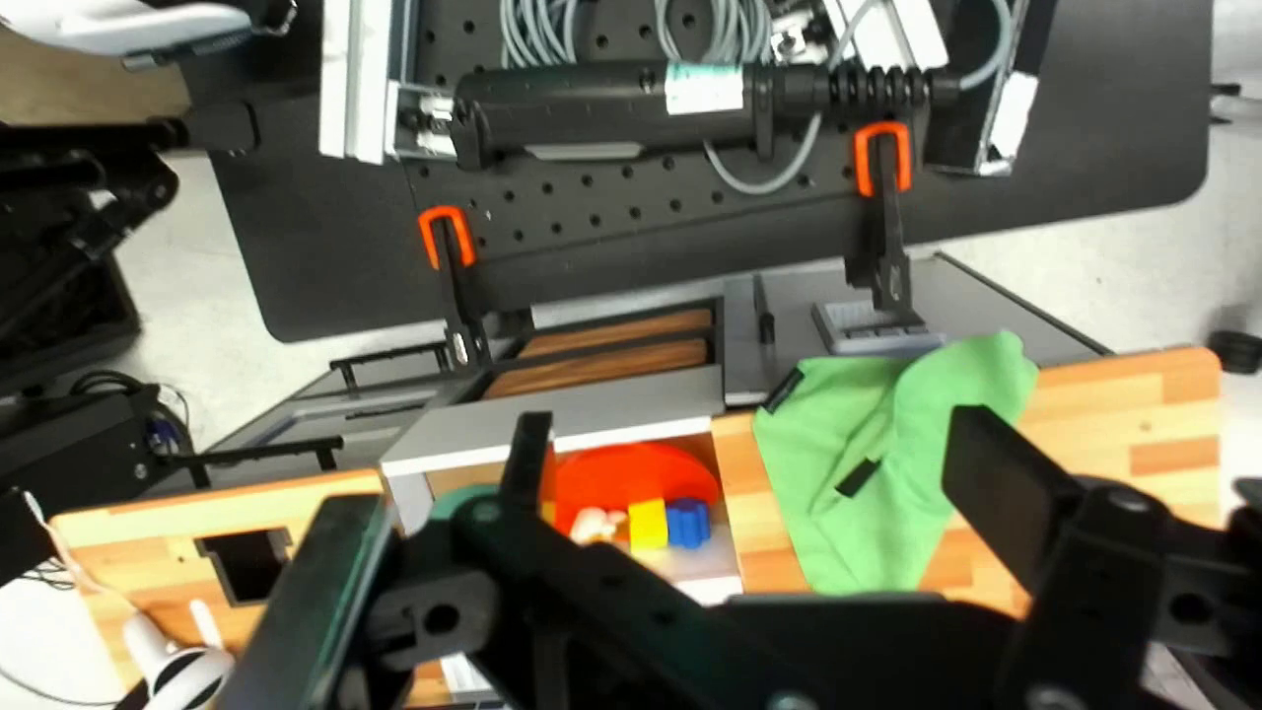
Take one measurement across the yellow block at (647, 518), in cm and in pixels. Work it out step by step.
Physical size ≈ 4.9 cm
Edges: (646, 501), (649, 549)
Size in pixels = √((649 − 646)² + (549 − 501)²) = 48 px
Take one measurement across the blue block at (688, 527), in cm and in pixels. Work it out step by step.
Physical size ≈ 5.0 cm
Edges: (686, 498), (690, 548)
Size in pixels = √((690 − 686)² + (548 − 498)²) = 50 px
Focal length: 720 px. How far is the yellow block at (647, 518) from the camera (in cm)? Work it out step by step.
Distance = focal length × physical size / size in pixels = 720 × 4.9 / 48 = 73.5 cm
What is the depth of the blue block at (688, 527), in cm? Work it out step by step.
Distance = focal length × physical size / size in pixels = 720 × 5.0 / 50 = 72.0 cm
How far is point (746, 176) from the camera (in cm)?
42.6
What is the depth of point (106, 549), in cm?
80.2
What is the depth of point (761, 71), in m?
0.358
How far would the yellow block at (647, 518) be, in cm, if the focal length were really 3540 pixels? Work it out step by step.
Distance = focal length × physical size / size in pixels = 3540 × 4.9 / 48 = 361.4 cm
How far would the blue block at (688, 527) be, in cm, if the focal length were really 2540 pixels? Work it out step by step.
Distance = focal length × physical size / size in pixels = 2540 × 5.0 / 50 = 254.0 cm
